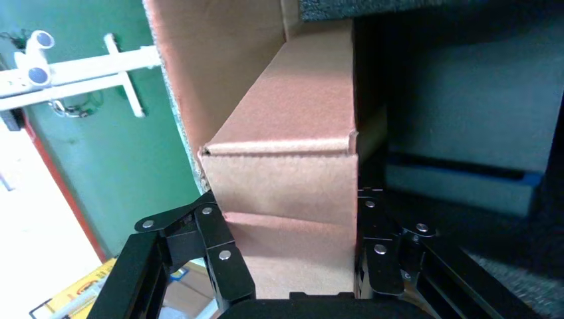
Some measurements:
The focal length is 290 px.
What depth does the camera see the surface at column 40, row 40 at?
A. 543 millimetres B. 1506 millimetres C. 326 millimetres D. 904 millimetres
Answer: A. 543 millimetres
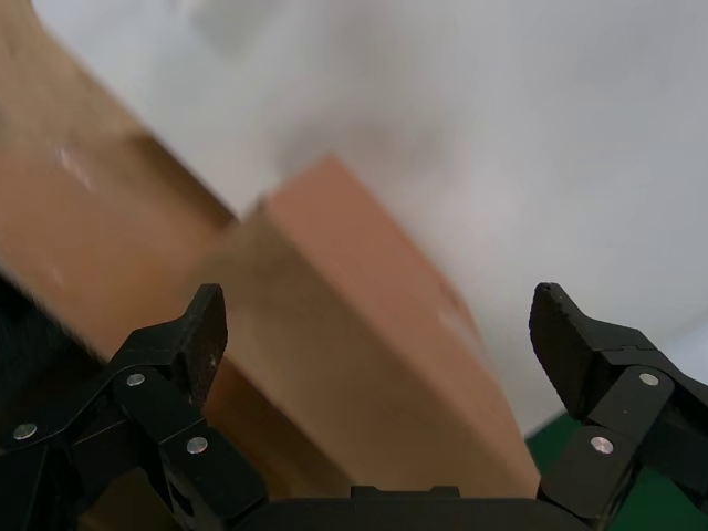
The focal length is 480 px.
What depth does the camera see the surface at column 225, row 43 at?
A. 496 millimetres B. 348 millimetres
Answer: B. 348 millimetres
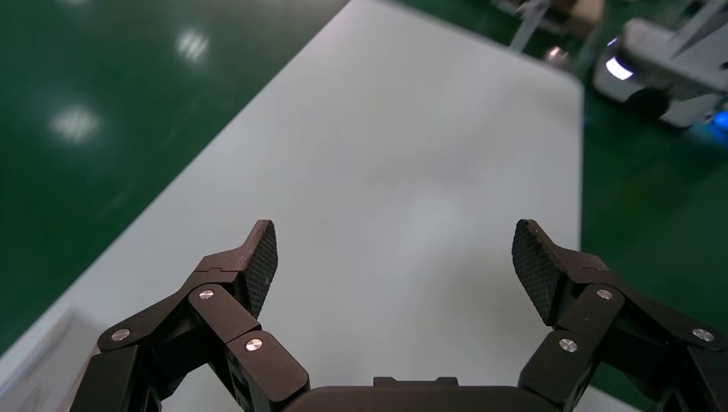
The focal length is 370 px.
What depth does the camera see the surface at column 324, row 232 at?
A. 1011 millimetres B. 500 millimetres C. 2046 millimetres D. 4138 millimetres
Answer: B. 500 millimetres
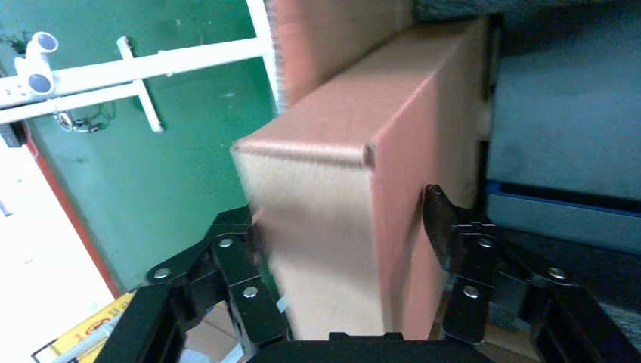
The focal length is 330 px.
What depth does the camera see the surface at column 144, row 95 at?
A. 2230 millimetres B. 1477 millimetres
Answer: B. 1477 millimetres
